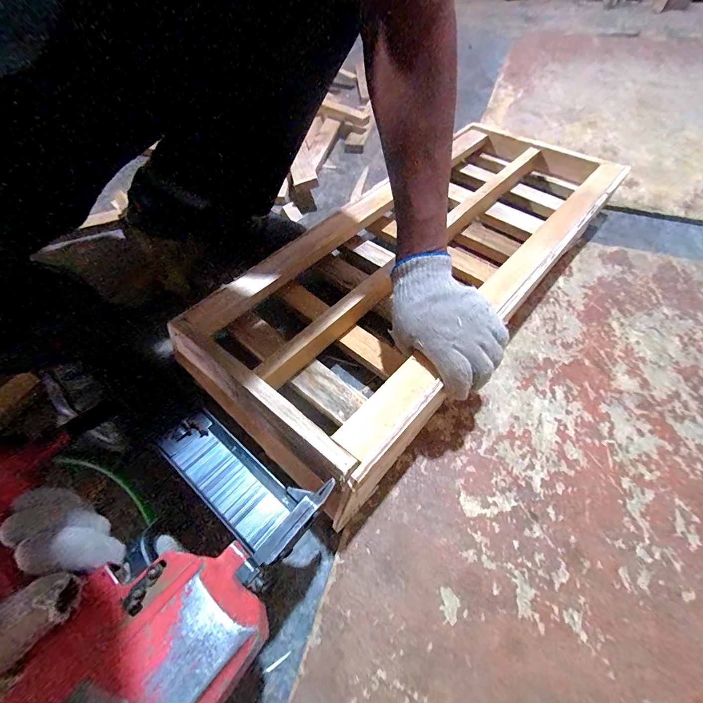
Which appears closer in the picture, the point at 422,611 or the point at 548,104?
the point at 422,611

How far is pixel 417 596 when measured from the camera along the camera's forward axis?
29.8 centimetres

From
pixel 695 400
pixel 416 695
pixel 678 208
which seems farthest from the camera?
pixel 678 208

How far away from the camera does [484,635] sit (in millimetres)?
282

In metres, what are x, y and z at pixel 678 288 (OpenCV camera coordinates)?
(0.478, -0.091, 0.499)

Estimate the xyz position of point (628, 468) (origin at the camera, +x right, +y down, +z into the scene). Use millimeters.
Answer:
(289, 122, 357)

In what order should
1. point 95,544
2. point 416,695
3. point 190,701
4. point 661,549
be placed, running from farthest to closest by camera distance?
1. point 661,549
2. point 416,695
3. point 95,544
4. point 190,701

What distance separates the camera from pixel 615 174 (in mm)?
545

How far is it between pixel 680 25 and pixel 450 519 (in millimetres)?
2133

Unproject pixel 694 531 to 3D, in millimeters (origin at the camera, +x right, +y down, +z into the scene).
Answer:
(323, 170, 322)

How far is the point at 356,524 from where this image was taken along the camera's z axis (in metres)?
0.330

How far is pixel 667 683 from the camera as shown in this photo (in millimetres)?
265

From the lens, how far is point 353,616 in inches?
11.39

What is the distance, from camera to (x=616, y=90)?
34.70 inches

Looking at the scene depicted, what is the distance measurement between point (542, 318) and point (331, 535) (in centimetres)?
39.0

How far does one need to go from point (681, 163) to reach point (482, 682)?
0.925m

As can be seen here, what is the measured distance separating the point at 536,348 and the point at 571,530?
0.706 ft

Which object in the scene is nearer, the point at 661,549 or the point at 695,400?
the point at 661,549

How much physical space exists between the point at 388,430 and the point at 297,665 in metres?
0.209

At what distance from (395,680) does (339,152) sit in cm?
90.0

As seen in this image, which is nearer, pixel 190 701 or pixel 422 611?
pixel 190 701

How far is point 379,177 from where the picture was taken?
0.756m

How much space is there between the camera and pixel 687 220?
59.7 centimetres
